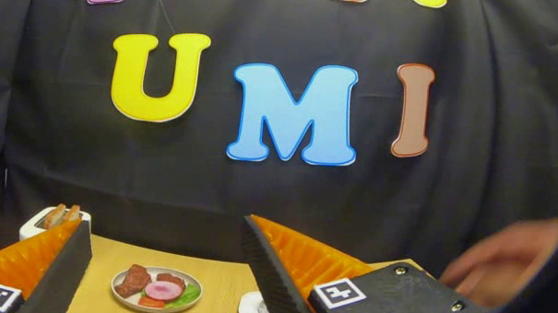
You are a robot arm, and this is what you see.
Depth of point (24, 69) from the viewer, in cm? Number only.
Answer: 77.4
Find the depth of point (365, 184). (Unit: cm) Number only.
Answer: 86.6
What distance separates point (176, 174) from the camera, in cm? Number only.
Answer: 84.2
